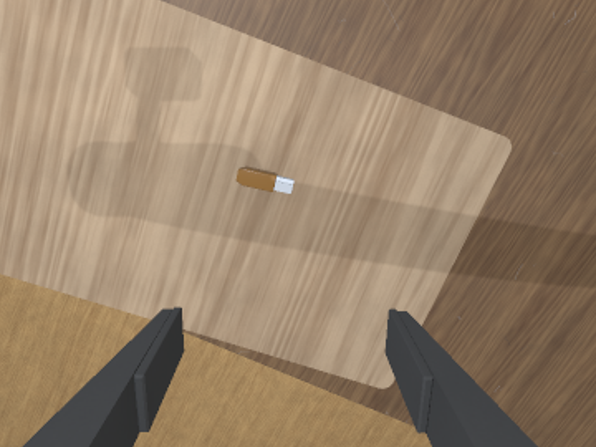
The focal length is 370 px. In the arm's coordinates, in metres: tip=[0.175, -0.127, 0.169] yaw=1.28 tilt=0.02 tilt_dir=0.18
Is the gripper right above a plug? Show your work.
Plug: pixel (264, 179)
Spot straight below the gripper: (285, 190)
Offset right in the picture ≈ -0.017 m
Offset up in the picture ≈ 0.009 m
Picture right, in the arm's axes = (cos(yaw), sin(yaw)) = (cos(1.28), sin(1.28)) = (0.287, 0.958)
Picture up, in the arm's axes = (-sin(yaw), cos(yaw)) = (-0.958, 0.287)
Move = offset right * picture right + offset up * picture up = -0.017 * (0.287, 0.958) + 0.009 * (-0.958, 0.287) = (-0.014, -0.014) m
Target = tip + move = (0.175, -0.127) + (-0.014, -0.014) = (0.161, -0.141) m
Length of the move = sqrt((-0.014)^2 + (-0.014)^2) = 0.01980 m
Lined up (within 0.02 m)? 0.01980 < 0.02, so yes
